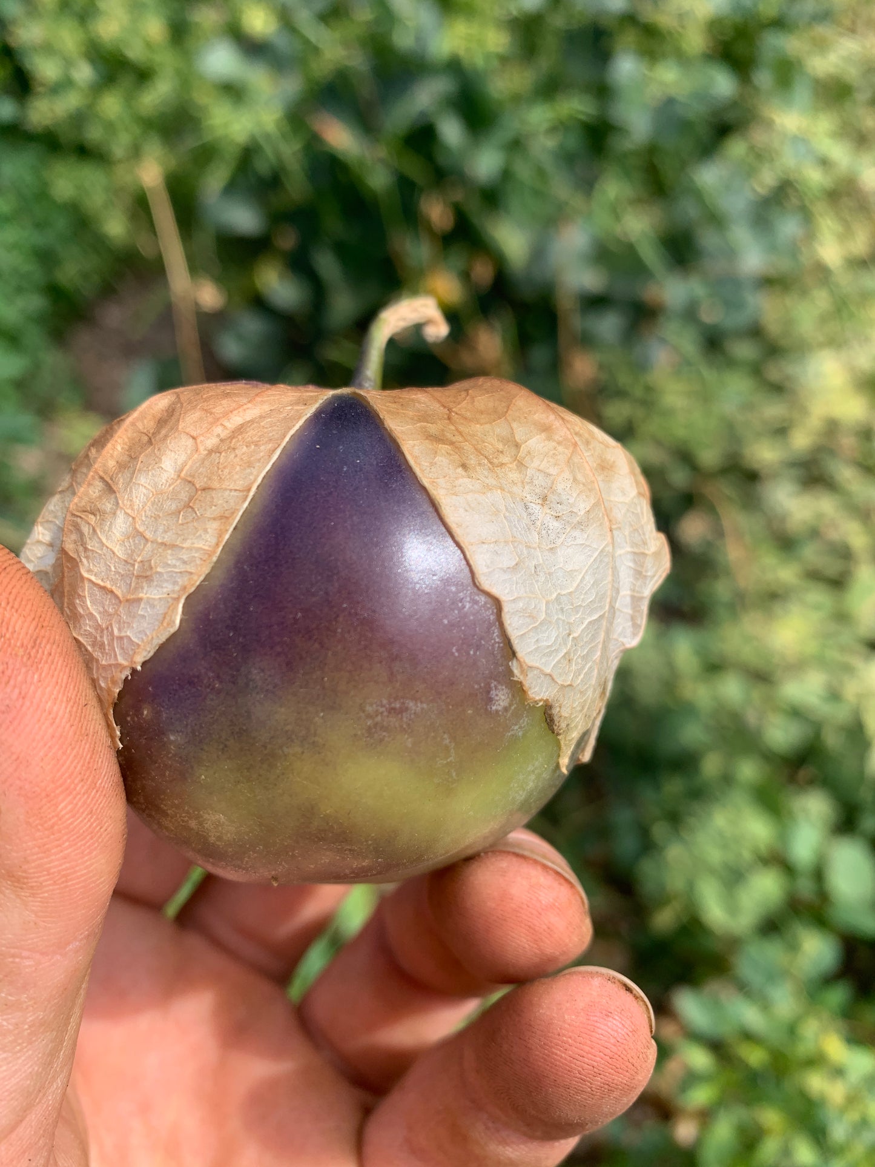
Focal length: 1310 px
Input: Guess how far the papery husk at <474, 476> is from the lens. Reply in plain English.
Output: The camera sees the papery husk at <474, 476> at a depth of 13.2 centimetres.
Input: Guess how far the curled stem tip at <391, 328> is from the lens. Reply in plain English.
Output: The camera sees the curled stem tip at <391, 328> at a depth of 15.4 centimetres.
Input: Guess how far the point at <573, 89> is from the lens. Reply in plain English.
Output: The camera sees the point at <573, 89> at a depth of 22.7 centimetres.
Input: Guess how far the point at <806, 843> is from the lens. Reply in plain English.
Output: The camera sees the point at <806, 843> at a depth of 22.5 centimetres.
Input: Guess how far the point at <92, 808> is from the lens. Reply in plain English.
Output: The camera sees the point at <92, 808> at a depth of 12.6 centimetres.
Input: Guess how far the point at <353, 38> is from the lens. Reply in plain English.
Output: The camera sees the point at <353, 38> at a depth of 22.8 centimetres.
